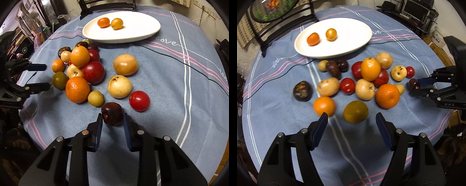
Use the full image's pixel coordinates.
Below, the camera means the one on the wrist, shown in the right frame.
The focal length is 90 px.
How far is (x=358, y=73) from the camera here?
0.552ft

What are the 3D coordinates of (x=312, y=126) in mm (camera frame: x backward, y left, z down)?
(-82, 42, 39)

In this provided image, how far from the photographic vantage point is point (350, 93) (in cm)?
16.8

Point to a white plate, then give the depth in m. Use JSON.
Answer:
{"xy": [358, 37], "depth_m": 0.253}

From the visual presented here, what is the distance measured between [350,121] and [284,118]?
0.150 m

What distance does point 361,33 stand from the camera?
25.7 cm

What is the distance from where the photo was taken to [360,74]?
6.59 inches

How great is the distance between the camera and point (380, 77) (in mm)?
157

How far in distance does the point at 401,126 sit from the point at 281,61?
1.244 feet

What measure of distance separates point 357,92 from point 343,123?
0.202ft

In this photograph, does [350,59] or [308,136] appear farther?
[350,59]

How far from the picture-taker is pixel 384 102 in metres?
0.143

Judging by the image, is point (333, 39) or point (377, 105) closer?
point (377, 105)

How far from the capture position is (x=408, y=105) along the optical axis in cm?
16.5

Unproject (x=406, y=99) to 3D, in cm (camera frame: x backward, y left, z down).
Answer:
(-17.1, -12.6, 1.9)

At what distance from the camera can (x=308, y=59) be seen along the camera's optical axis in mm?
219

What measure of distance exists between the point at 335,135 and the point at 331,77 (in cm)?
12.5

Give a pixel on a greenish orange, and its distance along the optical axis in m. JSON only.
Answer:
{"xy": [356, 111], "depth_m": 0.134}

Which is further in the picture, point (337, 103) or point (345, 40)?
point (345, 40)
